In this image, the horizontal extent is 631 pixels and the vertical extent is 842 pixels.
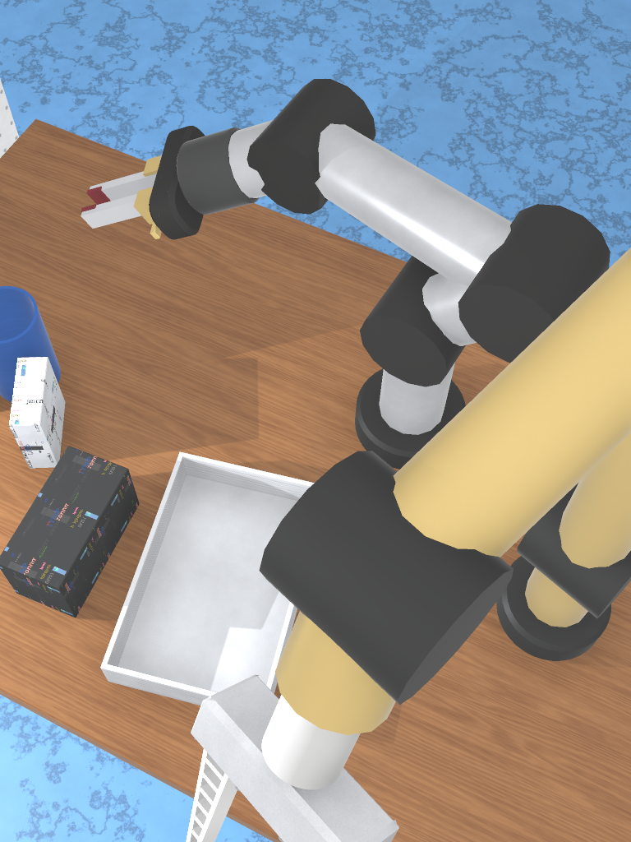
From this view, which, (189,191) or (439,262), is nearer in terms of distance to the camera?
(439,262)

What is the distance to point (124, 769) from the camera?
1.479 metres

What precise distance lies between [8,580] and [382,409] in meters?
0.379

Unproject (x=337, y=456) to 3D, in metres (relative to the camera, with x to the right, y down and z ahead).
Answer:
(0.022, 0.036, 1.000)

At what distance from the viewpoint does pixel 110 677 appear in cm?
87.0

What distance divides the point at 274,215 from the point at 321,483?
790 millimetres

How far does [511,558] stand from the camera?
37.28 inches

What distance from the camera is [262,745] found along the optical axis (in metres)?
0.488

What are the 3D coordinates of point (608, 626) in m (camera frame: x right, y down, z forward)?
(0.266, 0.186, 0.914)

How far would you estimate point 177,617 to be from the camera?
910mm

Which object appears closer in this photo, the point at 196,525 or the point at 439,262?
the point at 439,262

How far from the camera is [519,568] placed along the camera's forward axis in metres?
0.904

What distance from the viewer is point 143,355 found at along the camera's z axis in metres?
1.059

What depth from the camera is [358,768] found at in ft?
2.783

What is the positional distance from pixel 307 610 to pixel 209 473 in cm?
55.5

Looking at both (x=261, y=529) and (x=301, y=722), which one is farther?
(x=261, y=529)

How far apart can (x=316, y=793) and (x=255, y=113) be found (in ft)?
6.226
